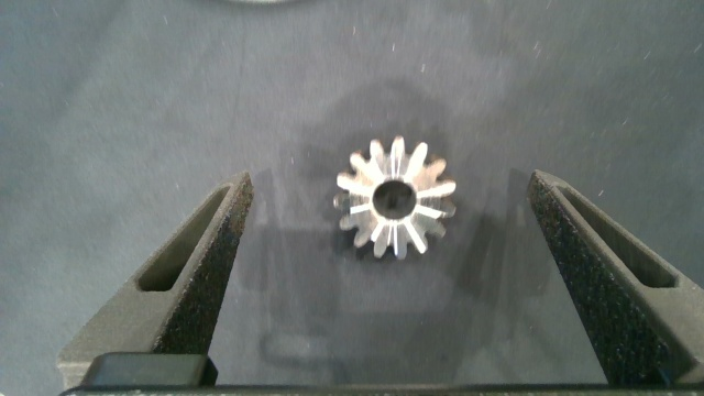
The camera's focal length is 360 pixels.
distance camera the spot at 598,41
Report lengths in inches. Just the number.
5.1
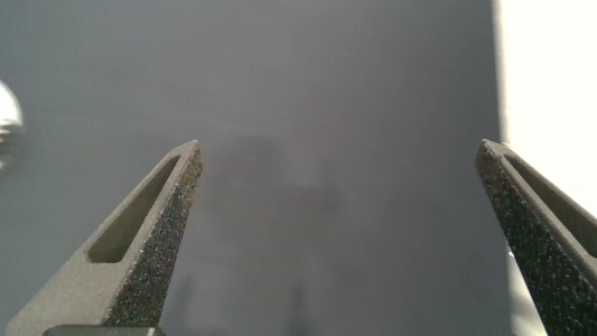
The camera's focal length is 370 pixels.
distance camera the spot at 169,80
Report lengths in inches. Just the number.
15.2
